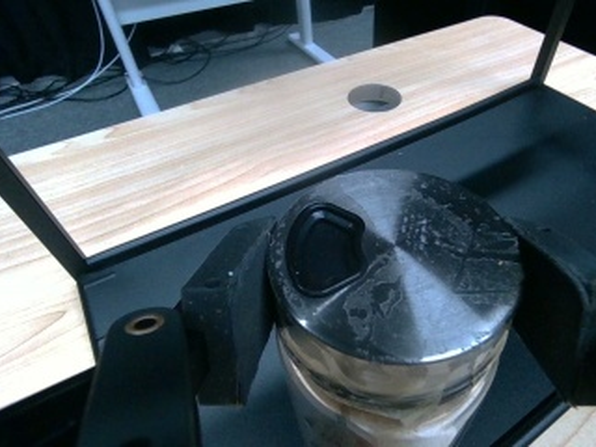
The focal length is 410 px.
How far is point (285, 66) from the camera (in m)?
1.746
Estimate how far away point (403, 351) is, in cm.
6.7
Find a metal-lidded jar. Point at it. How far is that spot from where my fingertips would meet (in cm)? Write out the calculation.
Where the fingertips would meet: pixel (382, 251), depth ≈ 11.4 cm
Metal-lidded jar: pixel (395, 274), depth ≈ 7.7 cm
Ahead = object depth − fingertip depth = 7.7 − 11.4 = -3.7 cm
Right of the fingertips ≈ -0.1 cm
Down from the fingertips ≈ 0.2 cm
Straight-line distance = √(ahead² + right² + down²) = √((-3.7)² + (-0.1)² + 0.2²) = 3.7 cm
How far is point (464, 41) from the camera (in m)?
0.439
